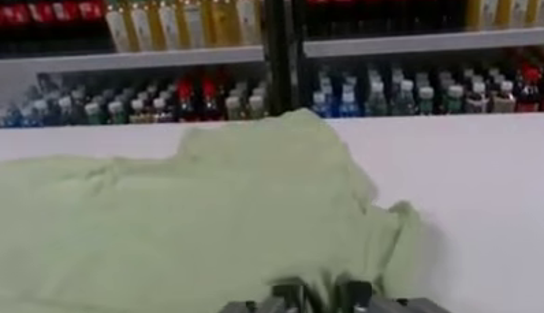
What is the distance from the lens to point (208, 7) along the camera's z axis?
1.278 meters

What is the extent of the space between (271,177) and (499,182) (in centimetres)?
21.2

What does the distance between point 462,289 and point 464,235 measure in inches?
2.30

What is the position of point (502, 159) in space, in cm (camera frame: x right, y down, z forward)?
(22.8, 0.2, 43.0)

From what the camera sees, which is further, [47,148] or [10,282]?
[47,148]

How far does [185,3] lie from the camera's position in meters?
1.269

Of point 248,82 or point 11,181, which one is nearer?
point 11,181

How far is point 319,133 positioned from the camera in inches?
20.49

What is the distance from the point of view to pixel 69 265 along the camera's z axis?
0.356 m

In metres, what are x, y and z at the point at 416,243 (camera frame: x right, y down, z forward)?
(0.103, 0.062, 0.312)

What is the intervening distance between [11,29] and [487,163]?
4.543ft

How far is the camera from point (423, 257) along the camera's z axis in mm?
318

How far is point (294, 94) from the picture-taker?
123.7 centimetres

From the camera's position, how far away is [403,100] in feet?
4.104

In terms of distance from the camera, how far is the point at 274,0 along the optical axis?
1.123 metres

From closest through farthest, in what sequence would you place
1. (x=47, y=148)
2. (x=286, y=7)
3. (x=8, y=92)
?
(x=47, y=148) → (x=286, y=7) → (x=8, y=92)

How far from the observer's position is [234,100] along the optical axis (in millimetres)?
1353

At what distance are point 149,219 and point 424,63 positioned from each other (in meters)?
1.237

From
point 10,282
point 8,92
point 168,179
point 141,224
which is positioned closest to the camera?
point 10,282

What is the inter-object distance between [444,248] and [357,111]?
999mm

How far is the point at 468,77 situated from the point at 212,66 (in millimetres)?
787

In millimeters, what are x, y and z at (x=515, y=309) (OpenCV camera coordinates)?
(153, 96, 265)
